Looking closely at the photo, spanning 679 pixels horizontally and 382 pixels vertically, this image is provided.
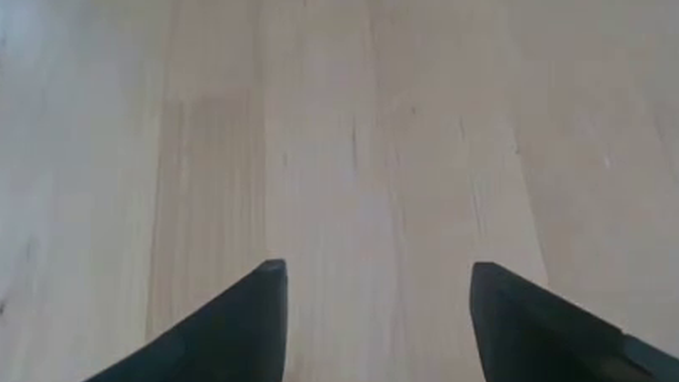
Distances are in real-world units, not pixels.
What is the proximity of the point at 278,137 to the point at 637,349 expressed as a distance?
162mm

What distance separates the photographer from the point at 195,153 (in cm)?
21.9

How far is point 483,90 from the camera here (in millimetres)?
204

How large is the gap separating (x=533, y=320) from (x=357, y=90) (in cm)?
14.9

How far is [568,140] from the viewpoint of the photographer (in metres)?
0.189

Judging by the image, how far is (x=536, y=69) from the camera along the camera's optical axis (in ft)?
0.665

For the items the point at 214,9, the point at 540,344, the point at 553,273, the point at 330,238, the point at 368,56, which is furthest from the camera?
the point at 214,9

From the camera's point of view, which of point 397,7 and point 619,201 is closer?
point 619,201

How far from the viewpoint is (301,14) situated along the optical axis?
23.7 cm

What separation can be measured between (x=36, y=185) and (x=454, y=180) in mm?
174

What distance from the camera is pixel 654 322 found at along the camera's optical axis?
0.160 meters

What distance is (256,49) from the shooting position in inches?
9.24

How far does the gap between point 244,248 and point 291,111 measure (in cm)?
5.8

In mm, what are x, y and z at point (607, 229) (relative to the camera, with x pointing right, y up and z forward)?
(85, -12, 174)

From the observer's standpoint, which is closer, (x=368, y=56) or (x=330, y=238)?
(x=330, y=238)

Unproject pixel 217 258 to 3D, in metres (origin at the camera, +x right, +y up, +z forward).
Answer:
(-0.044, -0.024, 0.198)

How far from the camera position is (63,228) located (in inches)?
8.59

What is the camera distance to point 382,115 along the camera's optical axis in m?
0.208

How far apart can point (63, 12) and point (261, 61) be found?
0.386 ft

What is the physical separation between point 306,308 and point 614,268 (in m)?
0.098

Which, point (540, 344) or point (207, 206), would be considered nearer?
point (540, 344)

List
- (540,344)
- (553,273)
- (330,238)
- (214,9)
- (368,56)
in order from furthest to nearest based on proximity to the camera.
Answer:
(214,9) > (368,56) > (330,238) > (553,273) > (540,344)

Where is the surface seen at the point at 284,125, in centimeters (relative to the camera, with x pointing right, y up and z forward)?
(-2.2, 2.6, 21.6)
